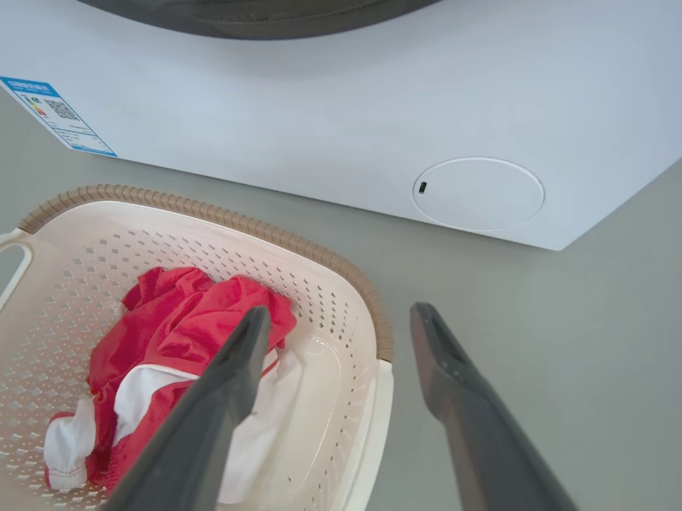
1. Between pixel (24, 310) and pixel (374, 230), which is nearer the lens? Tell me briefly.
Pixel (24, 310), I think.
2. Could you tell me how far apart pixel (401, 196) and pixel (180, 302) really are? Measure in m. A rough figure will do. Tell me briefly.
~0.23 m
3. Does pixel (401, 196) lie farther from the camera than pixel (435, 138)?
yes
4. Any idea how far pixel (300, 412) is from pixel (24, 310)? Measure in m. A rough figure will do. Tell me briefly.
About 0.24 m apart.
